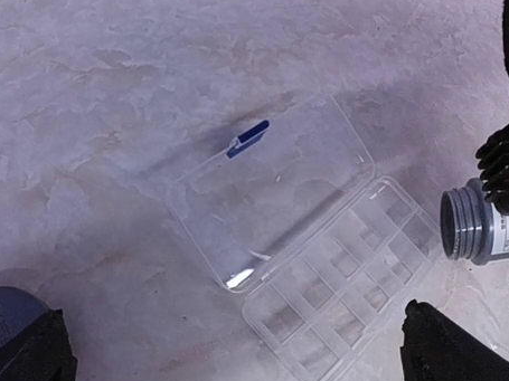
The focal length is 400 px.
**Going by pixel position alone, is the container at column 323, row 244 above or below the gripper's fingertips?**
In the photo, the container at column 323, row 244 is above the gripper's fingertips.

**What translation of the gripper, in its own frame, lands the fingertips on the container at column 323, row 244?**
The fingertips will meet the container at column 323, row 244 after a gripper-frame move of 2.1 in to the right, 2.7 in down and 4.4 in forward.

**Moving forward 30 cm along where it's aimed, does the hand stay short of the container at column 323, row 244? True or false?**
false

